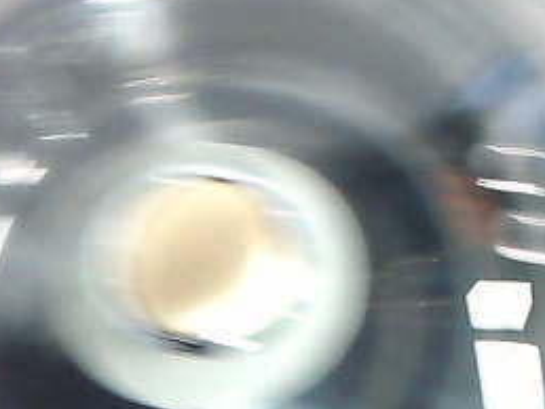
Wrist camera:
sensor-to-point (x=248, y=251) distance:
233mm
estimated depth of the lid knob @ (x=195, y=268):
232mm
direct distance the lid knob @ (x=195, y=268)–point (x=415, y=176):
172mm
